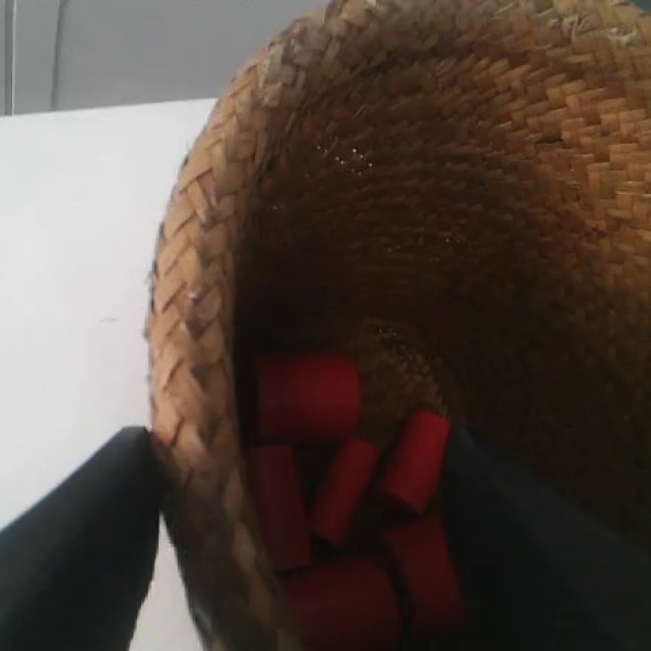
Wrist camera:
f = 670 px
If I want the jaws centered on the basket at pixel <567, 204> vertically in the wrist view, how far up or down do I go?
Up: 0.3 inches.

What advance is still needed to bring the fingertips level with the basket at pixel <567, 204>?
About 7.0 inches.

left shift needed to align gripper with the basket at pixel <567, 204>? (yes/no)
No.

